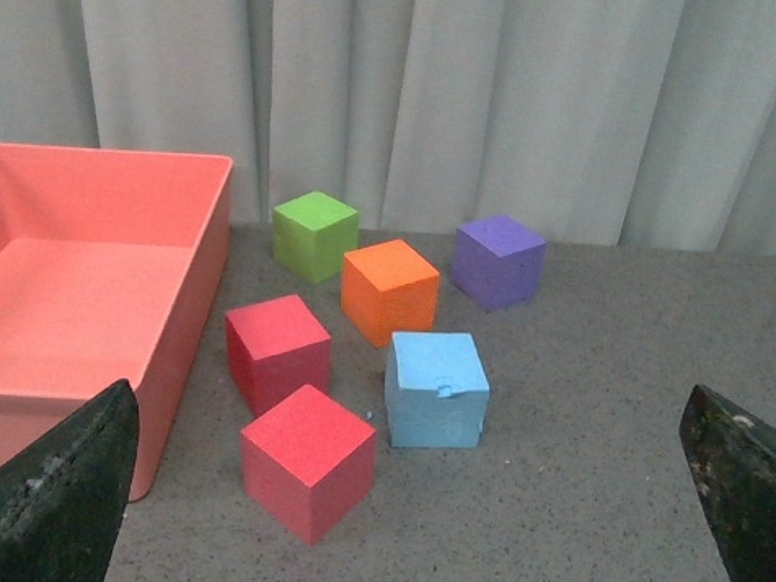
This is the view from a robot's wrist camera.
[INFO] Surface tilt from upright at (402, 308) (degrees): 2
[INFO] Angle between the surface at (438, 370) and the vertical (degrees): 88
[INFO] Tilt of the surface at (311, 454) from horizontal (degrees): 3
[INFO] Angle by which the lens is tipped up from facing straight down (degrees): 57
